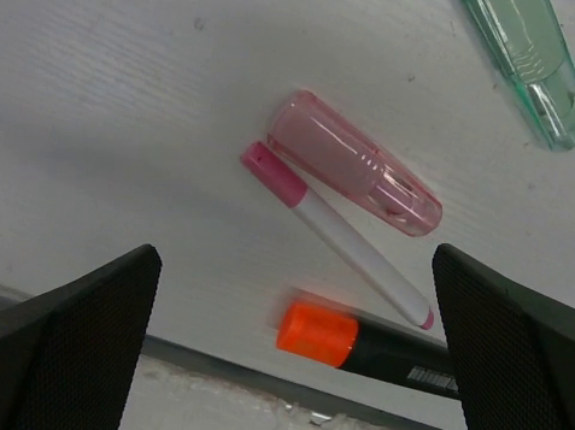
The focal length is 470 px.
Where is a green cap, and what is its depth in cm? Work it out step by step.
Position in the image: (523, 43)
Endpoints: (496, 65), (564, 38)
Size in pixels = √((564 - 496)² + (65 - 38)²) = 73 px
Actual size ≈ 2.9 cm
Distance = focal length × actual size / size in pixels = 470 × 2.9 / 73 = 18.7 cm
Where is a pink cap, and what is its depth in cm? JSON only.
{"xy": [356, 165], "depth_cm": 19.1}
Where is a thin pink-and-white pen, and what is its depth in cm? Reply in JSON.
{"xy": [338, 235], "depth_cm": 21.1}
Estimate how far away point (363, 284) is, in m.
0.225
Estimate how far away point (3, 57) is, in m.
0.179
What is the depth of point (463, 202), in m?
0.212
